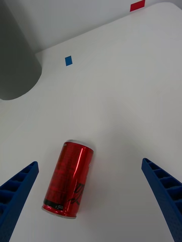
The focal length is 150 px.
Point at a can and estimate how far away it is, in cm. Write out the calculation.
Position in the image: (69, 179)
Opposite edges: (53, 173), (85, 183)
Apparent span = sqrt((85 - 53)^2 + (183 - 173)^2) = 34 px
Physical span ≈ 5.0 cm
Distance from the camera = focal length * physical span / apparent span = 150 * 5.0 / 34 = 22.1 cm
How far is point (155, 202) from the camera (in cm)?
21.1
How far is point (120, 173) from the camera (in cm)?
24.2
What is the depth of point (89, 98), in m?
0.331
